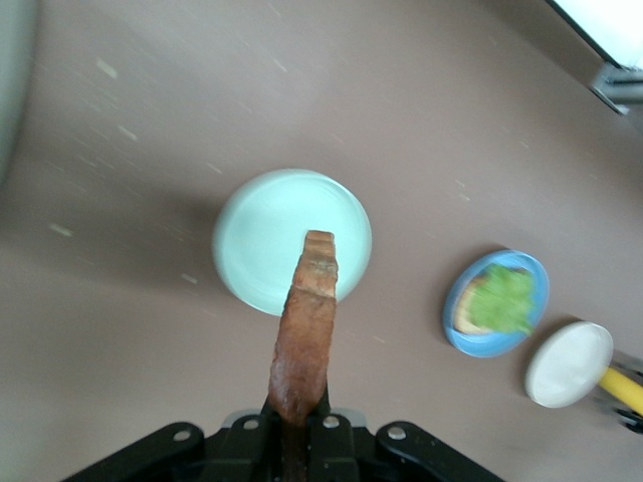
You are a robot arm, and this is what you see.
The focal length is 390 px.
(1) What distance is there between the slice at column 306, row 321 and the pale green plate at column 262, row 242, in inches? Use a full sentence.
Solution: Measured in 3D, the distance from the slice at column 306, row 321 to the pale green plate at column 262, row 242 is 15.1in.
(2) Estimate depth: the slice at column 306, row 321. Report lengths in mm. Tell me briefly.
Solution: The slice at column 306, row 321 sits 130mm from the camera.
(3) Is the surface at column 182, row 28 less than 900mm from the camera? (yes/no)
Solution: Yes
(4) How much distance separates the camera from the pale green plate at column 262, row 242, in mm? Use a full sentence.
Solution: The pale green plate at column 262, row 242 lies at roughly 505mm from the camera.
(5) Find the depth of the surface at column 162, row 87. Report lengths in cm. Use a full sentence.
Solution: The surface at column 162, row 87 lies at roughly 42.3cm from the camera.
